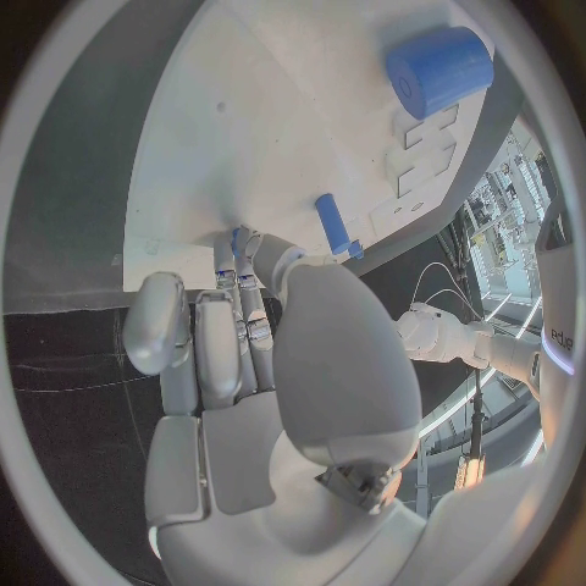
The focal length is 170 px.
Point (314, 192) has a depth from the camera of 129 millimetres.
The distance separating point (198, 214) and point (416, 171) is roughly 184 millimetres.
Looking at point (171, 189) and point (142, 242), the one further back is point (142, 242).
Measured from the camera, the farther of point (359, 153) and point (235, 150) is point (359, 153).
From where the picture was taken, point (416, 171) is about 103 millimetres away.
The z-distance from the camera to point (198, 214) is 102 millimetres.
